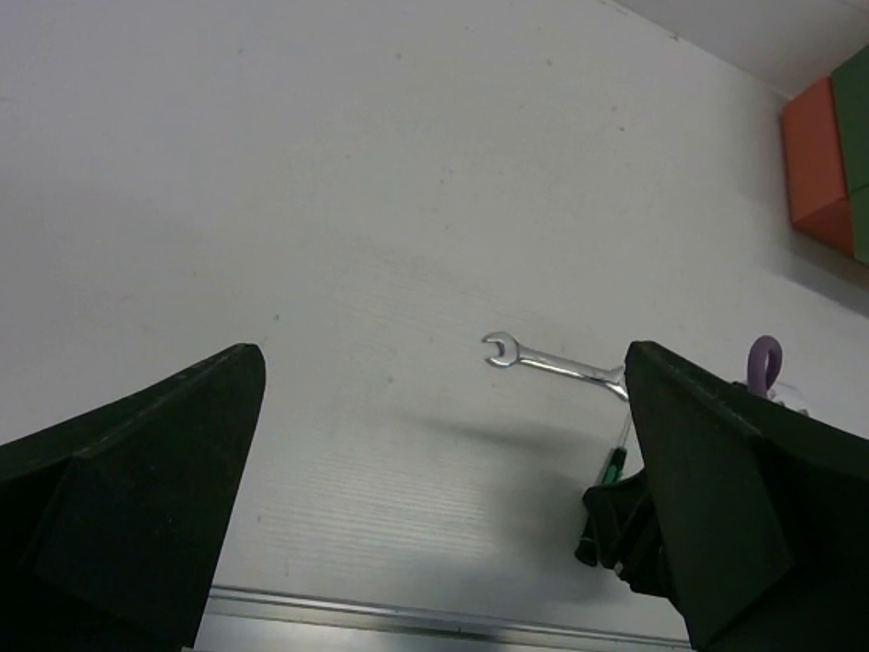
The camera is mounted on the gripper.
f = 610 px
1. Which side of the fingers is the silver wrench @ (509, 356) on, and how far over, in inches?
right: 1.6 in
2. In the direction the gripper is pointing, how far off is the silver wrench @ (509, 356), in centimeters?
18.4 cm
